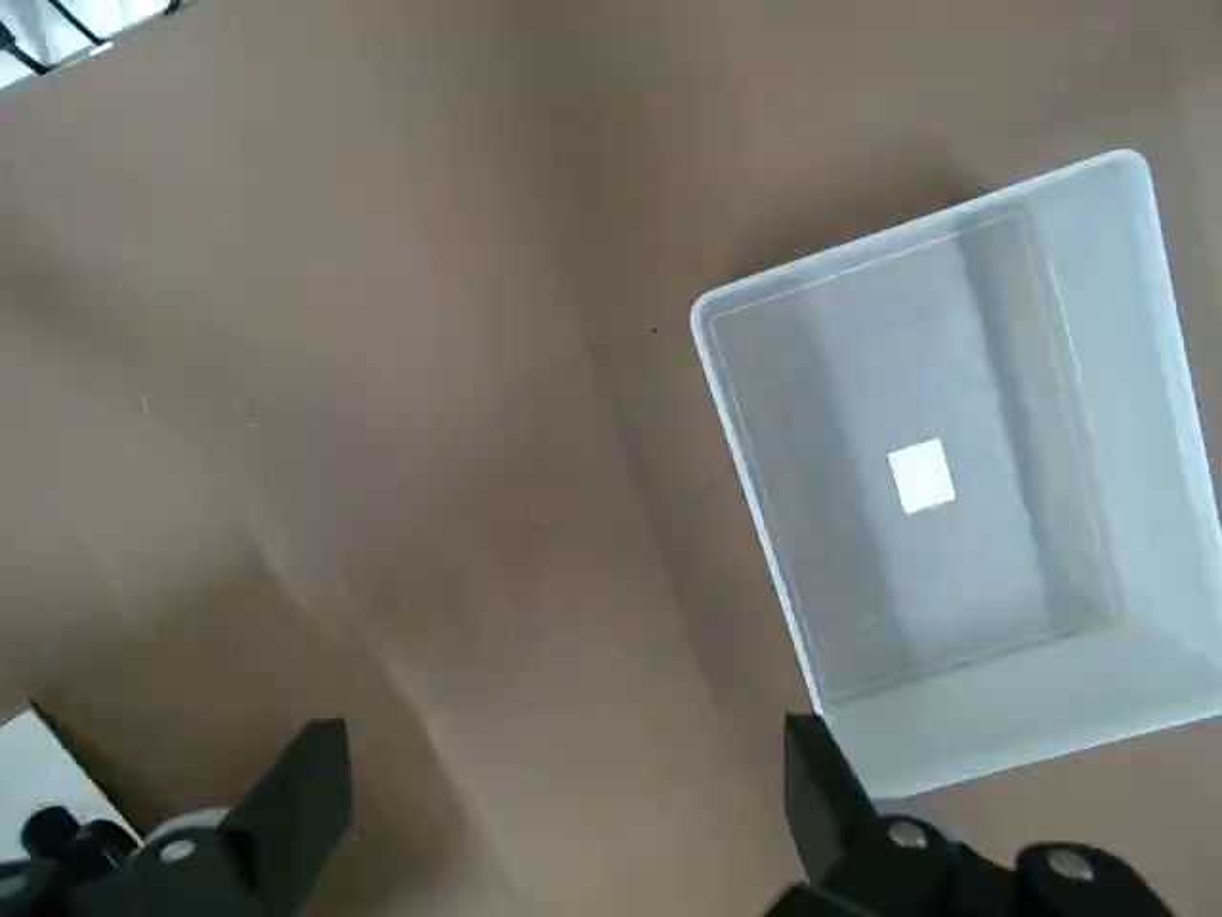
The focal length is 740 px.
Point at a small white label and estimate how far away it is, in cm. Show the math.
Position in the image: (919, 467)
Opposite edges: (913, 446), (930, 507)
Apparent size = sqrt((930 - 913)^2 + (507 - 446)^2) = 63 px
True size ≈ 4.4 cm
Depth = focal length * true size / apparent size = 740 * 4.4 / 63 = 51.7 cm
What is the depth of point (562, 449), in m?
0.51
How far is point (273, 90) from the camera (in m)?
0.48
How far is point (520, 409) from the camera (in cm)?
51.0
